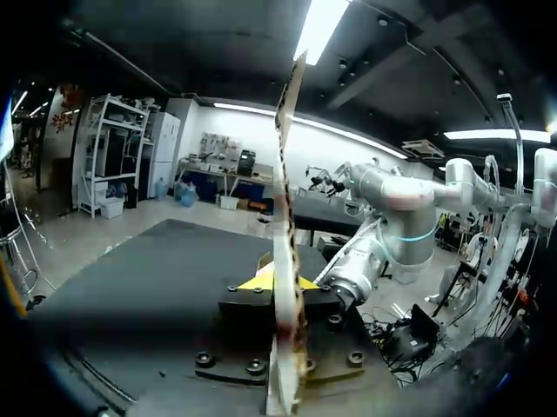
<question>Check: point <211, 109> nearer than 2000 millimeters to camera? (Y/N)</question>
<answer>N</answer>
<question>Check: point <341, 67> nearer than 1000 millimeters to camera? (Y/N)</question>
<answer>N</answer>
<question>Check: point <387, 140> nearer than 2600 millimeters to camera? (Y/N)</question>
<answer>N</answer>
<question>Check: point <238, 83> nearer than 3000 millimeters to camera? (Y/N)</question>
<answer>N</answer>
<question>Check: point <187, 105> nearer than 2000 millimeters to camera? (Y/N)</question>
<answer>N</answer>
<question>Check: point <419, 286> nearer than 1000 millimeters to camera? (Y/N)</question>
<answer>N</answer>
